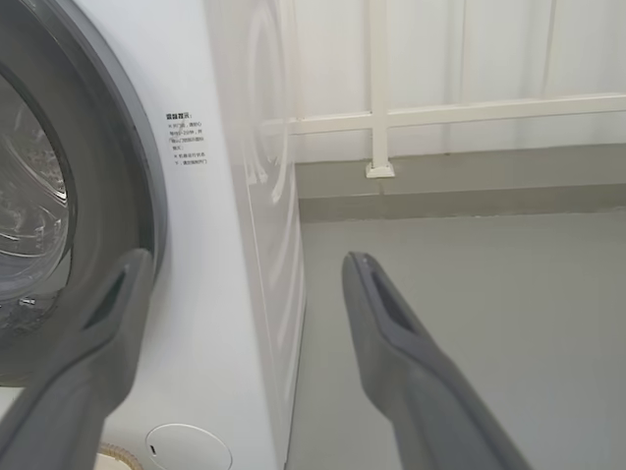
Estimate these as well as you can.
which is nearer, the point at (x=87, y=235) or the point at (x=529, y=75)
The point at (x=87, y=235).

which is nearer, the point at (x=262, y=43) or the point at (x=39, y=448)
The point at (x=39, y=448).

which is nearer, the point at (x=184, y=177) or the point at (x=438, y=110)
The point at (x=184, y=177).

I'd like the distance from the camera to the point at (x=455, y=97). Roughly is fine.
131 centimetres.

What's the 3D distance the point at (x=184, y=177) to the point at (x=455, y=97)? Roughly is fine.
106 centimetres.

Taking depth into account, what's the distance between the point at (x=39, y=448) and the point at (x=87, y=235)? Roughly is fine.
40 centimetres.

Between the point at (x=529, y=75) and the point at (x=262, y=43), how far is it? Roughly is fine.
94 centimetres.

